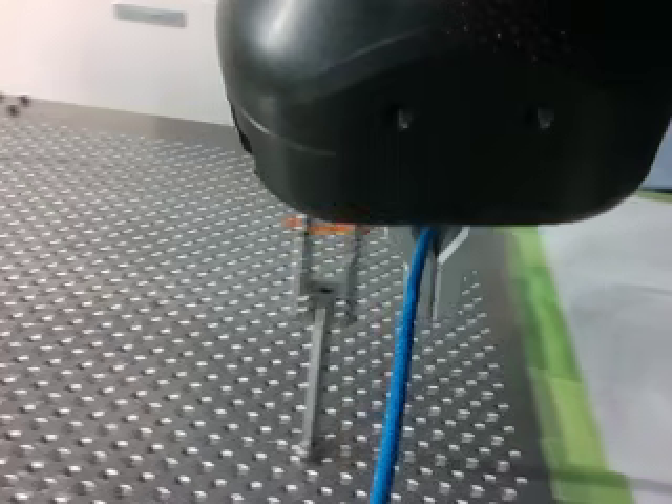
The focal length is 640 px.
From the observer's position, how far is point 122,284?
1.651 feet

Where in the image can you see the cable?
(402,387)

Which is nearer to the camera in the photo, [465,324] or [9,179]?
[465,324]

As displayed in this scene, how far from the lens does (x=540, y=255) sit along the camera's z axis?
61.0cm

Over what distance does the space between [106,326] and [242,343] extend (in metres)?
0.096

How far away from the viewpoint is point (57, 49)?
3.899 ft

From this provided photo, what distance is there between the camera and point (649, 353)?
0.515m

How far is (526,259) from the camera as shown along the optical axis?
1.967 feet

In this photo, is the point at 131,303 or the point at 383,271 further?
the point at 383,271

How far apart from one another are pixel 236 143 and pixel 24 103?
239 mm

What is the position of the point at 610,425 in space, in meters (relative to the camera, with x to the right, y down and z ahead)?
(0.193, 0.122, 0.434)

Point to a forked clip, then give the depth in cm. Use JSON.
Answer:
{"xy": [322, 288], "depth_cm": 32.2}

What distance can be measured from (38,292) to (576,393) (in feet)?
1.312

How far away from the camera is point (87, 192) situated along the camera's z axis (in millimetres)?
608

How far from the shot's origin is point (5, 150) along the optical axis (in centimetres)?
65.5

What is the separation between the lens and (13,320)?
45.9 centimetres

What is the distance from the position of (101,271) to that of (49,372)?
0.111 meters

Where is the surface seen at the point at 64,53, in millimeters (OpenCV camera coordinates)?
(-481, -352, 1192)

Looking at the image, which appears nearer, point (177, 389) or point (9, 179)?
point (177, 389)
